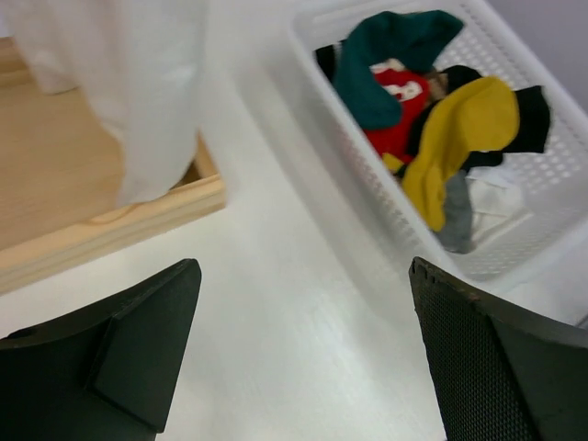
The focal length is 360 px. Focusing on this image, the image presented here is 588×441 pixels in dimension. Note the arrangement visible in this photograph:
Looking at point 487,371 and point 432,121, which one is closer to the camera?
point 487,371

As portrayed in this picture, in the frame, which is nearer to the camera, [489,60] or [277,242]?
[277,242]

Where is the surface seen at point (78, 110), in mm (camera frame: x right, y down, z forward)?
(-244, -122, 393)

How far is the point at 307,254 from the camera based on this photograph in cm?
38.7

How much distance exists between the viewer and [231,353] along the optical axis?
336mm

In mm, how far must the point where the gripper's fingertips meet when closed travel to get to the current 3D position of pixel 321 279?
235

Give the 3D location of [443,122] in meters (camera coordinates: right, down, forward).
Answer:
(0.155, -0.105, 0.382)

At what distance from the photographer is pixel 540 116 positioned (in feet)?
1.280

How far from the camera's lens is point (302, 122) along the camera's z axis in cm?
44.8

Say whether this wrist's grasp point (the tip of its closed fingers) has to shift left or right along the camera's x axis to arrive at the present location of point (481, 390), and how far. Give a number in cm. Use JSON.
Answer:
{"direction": "right", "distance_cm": 4.5}

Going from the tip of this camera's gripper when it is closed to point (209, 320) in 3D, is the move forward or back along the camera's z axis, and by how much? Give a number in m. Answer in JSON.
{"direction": "forward", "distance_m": 0.194}

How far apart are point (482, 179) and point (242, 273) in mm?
314

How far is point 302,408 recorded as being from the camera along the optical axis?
331mm

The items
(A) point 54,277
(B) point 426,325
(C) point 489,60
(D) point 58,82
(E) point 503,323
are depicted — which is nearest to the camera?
(E) point 503,323

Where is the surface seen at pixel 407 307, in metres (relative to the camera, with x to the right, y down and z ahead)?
(0.117, 0.093, 0.386)

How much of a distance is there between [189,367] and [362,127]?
28.3 cm

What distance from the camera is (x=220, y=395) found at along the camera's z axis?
12.68 inches

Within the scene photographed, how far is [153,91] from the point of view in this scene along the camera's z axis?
184 mm

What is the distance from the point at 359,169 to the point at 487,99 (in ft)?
0.492

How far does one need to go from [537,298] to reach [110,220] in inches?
18.47

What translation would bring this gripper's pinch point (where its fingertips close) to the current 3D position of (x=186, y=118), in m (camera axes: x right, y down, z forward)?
(-0.068, -0.081, 0.067)

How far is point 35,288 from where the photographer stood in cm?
32.5

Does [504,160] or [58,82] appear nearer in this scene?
[58,82]

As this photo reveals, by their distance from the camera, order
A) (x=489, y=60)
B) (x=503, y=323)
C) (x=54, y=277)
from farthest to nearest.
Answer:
(x=489, y=60), (x=54, y=277), (x=503, y=323)

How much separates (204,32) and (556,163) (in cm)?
43.0

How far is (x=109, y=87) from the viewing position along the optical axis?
0.312 metres

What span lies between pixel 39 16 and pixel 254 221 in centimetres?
26.0
